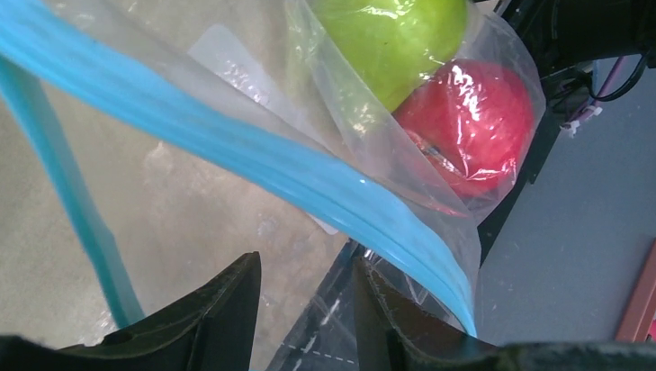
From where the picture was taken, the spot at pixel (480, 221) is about 11.8 inches away.
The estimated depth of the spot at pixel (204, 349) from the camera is 3.1 inches.
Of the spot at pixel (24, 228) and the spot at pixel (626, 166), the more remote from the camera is the spot at pixel (626, 166).
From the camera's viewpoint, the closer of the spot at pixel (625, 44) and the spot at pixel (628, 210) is the spot at pixel (625, 44).
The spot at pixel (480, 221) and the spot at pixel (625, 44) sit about 6.4 inches from each other.
